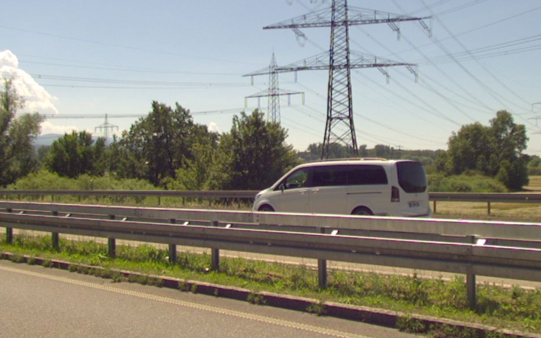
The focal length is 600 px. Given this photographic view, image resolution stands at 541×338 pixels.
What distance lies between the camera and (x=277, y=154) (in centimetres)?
4118

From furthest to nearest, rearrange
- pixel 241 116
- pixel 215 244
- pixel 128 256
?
pixel 241 116
pixel 128 256
pixel 215 244

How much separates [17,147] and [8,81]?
8.20m

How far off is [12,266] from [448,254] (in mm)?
7968

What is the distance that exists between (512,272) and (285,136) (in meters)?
38.0

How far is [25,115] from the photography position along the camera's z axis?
74.4 meters

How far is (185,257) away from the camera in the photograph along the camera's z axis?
33.8 ft

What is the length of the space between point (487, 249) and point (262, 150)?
35623 mm

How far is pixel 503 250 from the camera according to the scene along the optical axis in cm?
589

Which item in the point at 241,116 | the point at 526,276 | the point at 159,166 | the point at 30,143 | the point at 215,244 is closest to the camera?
the point at 526,276

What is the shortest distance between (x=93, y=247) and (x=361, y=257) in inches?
272

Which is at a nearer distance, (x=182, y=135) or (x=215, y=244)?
(x=215, y=244)

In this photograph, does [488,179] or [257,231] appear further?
[488,179]

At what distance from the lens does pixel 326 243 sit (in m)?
7.32

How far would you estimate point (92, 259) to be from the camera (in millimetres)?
9992

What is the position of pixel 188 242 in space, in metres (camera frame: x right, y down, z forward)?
(-1.23, 1.06, 8.89)

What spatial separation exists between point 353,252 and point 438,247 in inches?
42.3

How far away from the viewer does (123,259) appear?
1012 centimetres

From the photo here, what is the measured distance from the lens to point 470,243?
6430 millimetres

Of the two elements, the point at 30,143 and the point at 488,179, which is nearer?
the point at 488,179

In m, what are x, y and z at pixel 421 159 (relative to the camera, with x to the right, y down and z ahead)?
(3.55, -0.22, 14.07)

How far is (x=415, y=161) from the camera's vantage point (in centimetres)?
1417

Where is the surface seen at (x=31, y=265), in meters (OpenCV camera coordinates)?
(-4.28, 1.68, 10.65)
